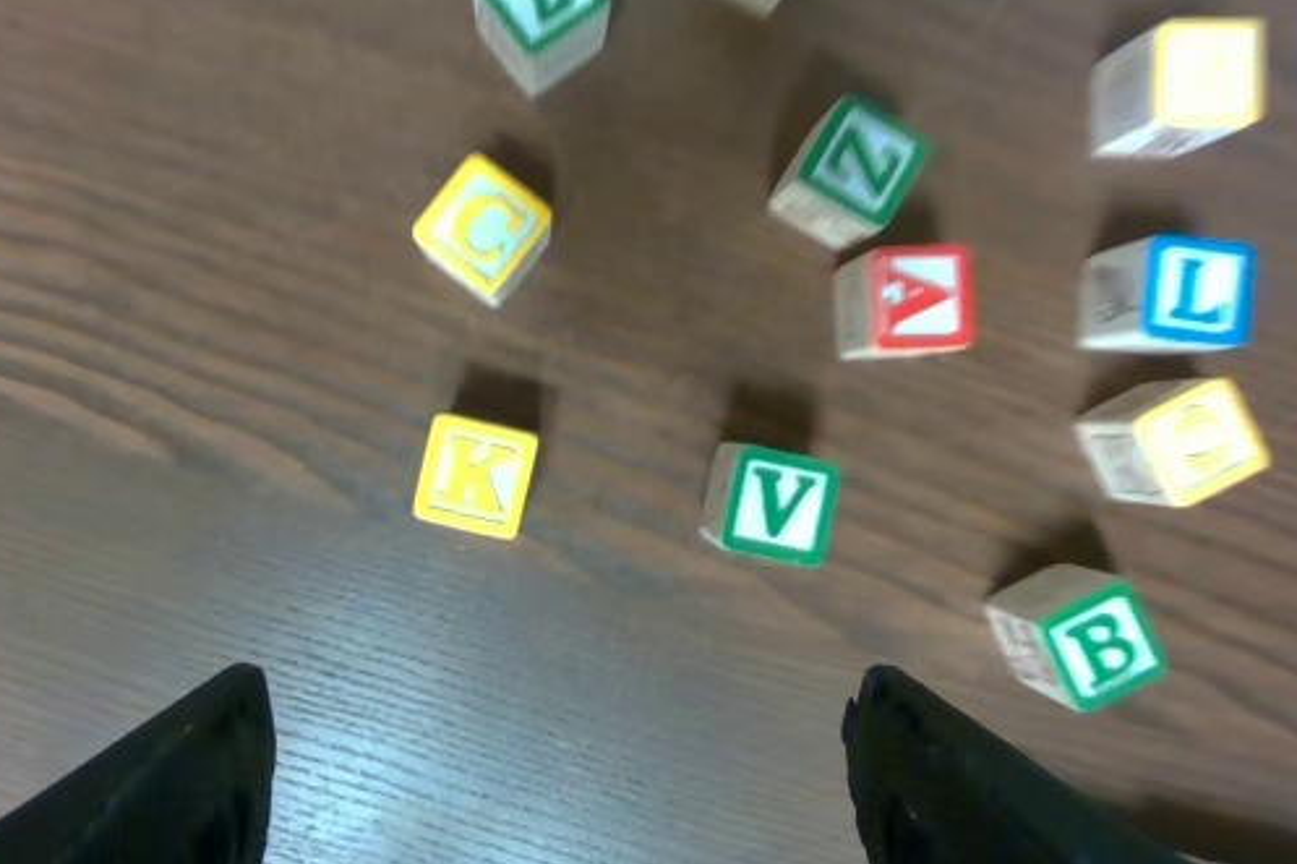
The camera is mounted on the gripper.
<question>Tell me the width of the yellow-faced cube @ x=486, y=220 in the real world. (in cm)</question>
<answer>Close to 3.3 centimetres.</answer>
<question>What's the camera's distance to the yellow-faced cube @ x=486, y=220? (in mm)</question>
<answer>Close to 240 millimetres.</answer>
